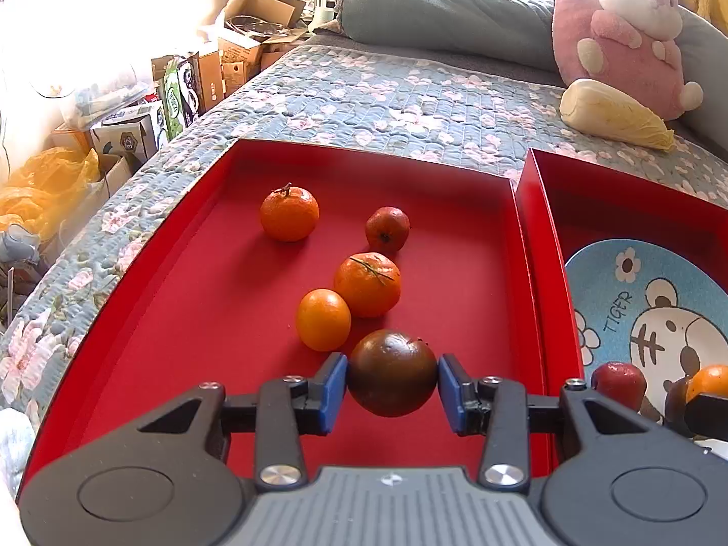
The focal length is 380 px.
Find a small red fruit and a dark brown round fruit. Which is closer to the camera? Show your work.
Small red fruit: at (387, 229), depth ≈ 25.1 cm
Dark brown round fruit: at (393, 374), depth ≈ 13.8 cm
Compare the depths: 13.8 < 25.1
Closer: dark brown round fruit
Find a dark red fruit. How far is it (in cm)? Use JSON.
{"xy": [619, 384], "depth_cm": 17.1}
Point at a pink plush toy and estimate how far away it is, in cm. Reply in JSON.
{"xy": [631, 27], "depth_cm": 46.5}
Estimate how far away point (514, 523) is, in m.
0.05
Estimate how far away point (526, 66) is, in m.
0.67
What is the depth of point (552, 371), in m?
0.17
